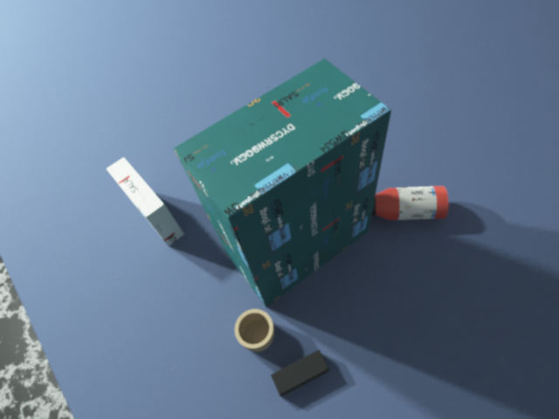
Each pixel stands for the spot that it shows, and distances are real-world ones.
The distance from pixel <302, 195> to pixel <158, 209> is 23 centimeters.
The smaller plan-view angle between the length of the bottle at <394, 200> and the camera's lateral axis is 1°.
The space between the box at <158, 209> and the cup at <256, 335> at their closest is 16 centimeters.
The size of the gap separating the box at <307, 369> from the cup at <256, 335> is 3 centimeters.
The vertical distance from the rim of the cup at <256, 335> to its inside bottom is 3 centimeters.
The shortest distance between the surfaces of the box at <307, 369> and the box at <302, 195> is 8 centimeters.
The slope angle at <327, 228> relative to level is 90°.
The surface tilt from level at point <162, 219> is 90°.
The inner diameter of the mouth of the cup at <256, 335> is 4 centimeters.
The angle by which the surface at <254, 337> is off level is 0°.
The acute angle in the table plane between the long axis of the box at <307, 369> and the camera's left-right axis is 25°.
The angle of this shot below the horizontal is 59°.
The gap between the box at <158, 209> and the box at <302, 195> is 8 centimeters.
